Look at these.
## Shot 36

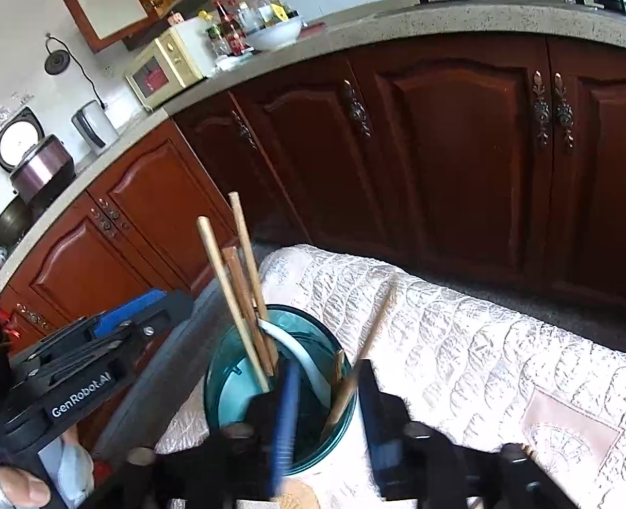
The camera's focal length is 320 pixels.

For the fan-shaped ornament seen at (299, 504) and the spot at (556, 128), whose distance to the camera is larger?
Probably the spot at (556, 128).
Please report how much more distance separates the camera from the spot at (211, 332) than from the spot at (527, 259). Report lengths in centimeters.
58.5 cm.
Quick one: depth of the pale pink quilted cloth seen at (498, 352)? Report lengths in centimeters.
It's 23.4 cm away.
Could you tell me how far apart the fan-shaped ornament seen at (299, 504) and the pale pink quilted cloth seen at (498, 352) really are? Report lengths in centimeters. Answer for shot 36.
I get 23.6 cm.
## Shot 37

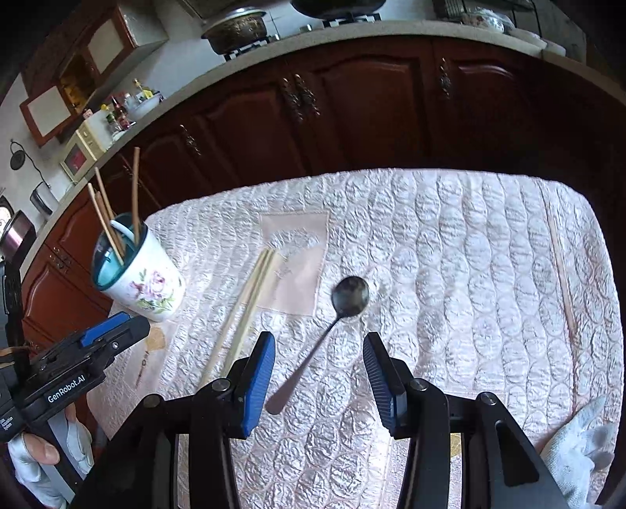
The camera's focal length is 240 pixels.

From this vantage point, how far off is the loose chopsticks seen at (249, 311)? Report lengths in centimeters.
That's 27.5 cm.
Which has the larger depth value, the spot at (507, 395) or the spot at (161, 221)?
The spot at (161, 221) is deeper.
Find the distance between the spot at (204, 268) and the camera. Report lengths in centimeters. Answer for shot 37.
Depth: 34.6 cm.
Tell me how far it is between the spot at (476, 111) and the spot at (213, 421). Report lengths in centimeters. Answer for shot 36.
About 64.4 cm, straight-line.
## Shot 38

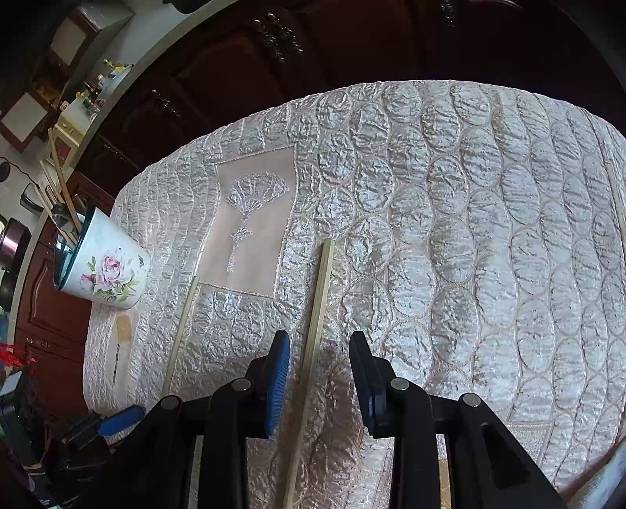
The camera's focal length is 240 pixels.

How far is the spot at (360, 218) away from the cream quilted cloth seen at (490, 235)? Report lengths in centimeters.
About 9.2 cm, straight-line.
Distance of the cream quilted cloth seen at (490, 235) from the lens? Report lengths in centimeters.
Around 12.5 cm.
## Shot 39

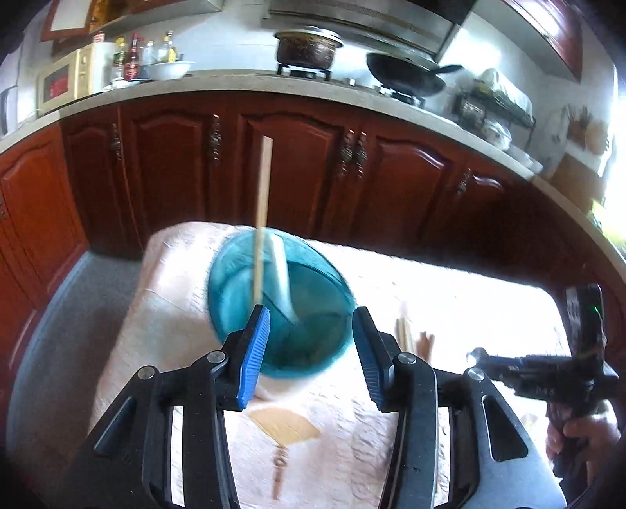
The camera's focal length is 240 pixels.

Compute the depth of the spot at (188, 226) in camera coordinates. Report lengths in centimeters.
That's 34.1 cm.
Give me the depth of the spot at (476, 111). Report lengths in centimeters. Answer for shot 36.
I'd say 51.4 cm.
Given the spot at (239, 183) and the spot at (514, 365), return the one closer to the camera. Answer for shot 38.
Looks like the spot at (514, 365).
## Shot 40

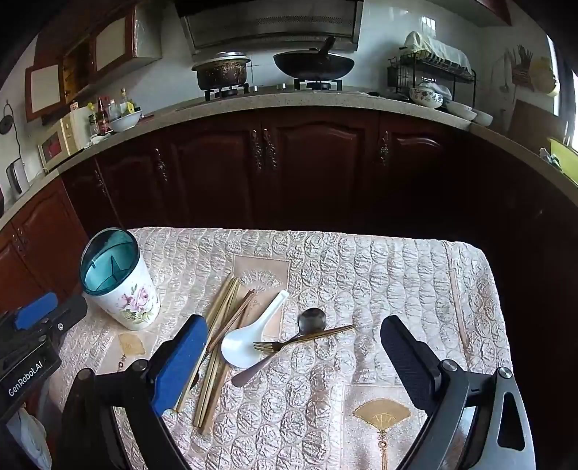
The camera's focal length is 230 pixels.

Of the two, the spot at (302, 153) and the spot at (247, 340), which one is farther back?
It would be the spot at (302, 153).
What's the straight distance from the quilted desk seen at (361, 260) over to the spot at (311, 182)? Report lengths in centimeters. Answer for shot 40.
Close to 52.2 cm.
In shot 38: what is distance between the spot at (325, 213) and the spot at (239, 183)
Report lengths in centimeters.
Looks like 10.6 cm.
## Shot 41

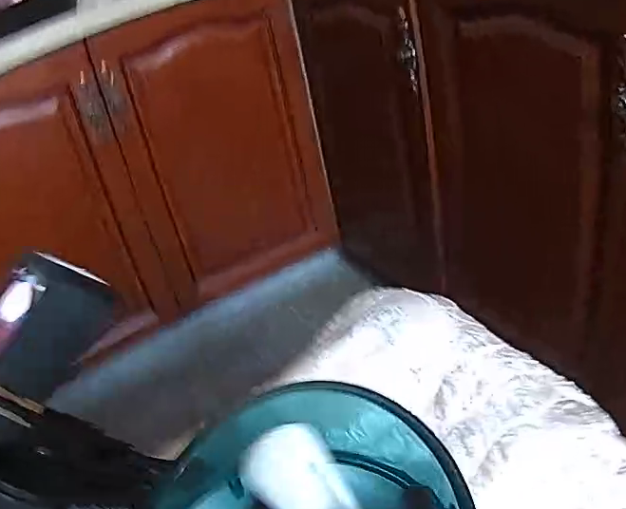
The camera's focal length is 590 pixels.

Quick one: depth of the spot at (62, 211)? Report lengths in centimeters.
Depth: 108.9 cm.
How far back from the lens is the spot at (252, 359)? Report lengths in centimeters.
128.4 cm or so.
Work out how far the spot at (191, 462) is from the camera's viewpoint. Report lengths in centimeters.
The spot at (191, 462) sits about 20.3 cm away.
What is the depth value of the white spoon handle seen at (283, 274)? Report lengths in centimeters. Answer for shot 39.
21.8 cm from the camera.
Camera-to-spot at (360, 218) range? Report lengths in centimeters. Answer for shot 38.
About 16.7 cm from the camera.
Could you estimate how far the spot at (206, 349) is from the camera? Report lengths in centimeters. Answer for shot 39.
I'd estimate 24.5 cm.
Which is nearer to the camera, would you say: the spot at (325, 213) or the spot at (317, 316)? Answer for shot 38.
Going with the spot at (317, 316).
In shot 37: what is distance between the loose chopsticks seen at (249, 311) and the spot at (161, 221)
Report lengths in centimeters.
Best guess: 30.9 cm.
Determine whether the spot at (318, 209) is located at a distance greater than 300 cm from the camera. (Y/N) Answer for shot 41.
N
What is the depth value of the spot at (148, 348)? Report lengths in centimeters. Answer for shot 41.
Close to 130.2 cm.
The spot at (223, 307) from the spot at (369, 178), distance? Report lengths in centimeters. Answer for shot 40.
Close to 69.4 cm.
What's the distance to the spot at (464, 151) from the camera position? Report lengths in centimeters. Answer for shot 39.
Approximately 63.9 cm.
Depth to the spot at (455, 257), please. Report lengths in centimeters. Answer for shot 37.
It's roughly 22.9 cm from the lens.
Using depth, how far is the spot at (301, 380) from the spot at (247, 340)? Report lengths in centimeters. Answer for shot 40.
approx 9.1 cm
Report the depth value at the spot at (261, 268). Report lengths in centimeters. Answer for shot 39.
I'd estimate 20.5 cm.
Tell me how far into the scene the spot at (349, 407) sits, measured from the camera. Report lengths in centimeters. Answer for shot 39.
22.8 cm.
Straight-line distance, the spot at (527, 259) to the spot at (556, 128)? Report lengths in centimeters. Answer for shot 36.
They're about 37.2 cm apart.
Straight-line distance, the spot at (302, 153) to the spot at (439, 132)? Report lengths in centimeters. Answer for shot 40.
Somewhere around 53.3 cm.
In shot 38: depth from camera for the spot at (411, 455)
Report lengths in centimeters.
The camera is 4.7 cm from the spot at (411, 455).
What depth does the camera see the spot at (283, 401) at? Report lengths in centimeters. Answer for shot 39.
Maybe 22.2 cm.
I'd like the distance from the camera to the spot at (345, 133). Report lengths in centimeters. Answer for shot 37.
It's 64.1 cm away.
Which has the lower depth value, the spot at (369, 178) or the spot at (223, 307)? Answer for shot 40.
The spot at (223, 307) is in front.
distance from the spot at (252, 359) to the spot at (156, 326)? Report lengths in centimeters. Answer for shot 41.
My estimate is 23.5 cm.
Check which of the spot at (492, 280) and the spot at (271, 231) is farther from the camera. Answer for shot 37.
The spot at (271, 231), it's more distant.
